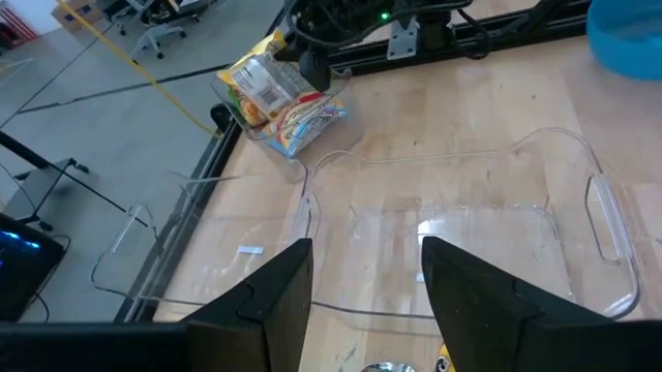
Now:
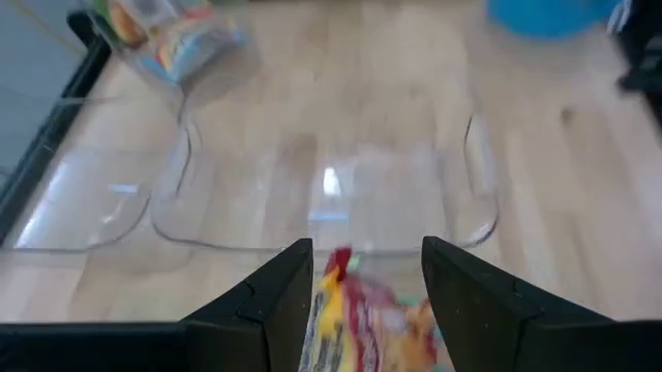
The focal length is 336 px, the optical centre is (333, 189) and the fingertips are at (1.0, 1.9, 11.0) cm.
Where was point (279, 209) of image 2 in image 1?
[389, 270]
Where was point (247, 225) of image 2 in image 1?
[358, 286]
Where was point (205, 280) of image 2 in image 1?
[321, 340]
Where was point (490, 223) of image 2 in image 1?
[633, 293]
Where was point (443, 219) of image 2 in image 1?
[566, 285]
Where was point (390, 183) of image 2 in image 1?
[500, 242]
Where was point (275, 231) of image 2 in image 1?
[386, 293]
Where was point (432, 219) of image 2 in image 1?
[554, 284]
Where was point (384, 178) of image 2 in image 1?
[493, 237]
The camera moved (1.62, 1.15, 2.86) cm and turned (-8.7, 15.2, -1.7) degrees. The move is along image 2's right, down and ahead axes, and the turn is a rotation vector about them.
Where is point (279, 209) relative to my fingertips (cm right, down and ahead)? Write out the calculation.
Match in image 1: (389, 270)
Lens distortion: small
Without the rotation = (389, 270) rotated by (8.7, -15.2, 1.7) degrees = (297, 217)
Shift in x = 297 - 279 = 18 px
Pixels from centre = 297 - 333 = -36 px
Depth = (focal length * move right - pixels from centre * move ahead) / shift = (336 * 1.62 - (-36) * 2.86) / 18 = (544.32 - (-102.96)) / 18 = 647.28 / 18 = 36.0 cm
Right of the camera = (x - centre x) * depth / focal length = (279 - 333) * 36.0 / 336 = -5.8 cm
Down from the camera = (y - centre y) * depth / focal length = (209 - 189) * 36.0 / 336 = 2.1 cm
Offset = (right, down, depth) - fingertips = (-5.8, 2.1, 36.0) - (1.0, 1.9, 11.0) = (-6.8, 0.2, 25.0) cm
Between the fingers? no
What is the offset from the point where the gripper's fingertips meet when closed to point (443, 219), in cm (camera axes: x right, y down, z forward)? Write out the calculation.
Match in image 1: (566, 285)
Lens distortion: small
Without the rotation = (566, 285) rotated by (8.7, -15.2, 1.7) degrees = (446, 228)
Shift in y = 228 - 219 = 9 px, too small to triangulate
Depth by eye ≈ 33.3 cm
Right of the camera = (x - centre x) * depth / focal length = (443 - 333) * 33.3 / 336 = 10.9 cm
Down from the camera = (y - centre y) * depth / focal length = (219 - 189) * 33.3 / 336 = 3.0 cm
Offset = (right, down, depth) - fingertips = (10.9, 3.0, 33.3) - (1.0, 1.9, 11.0) = (9.9, 1.1, 22.3) cm
Between the fingers? no
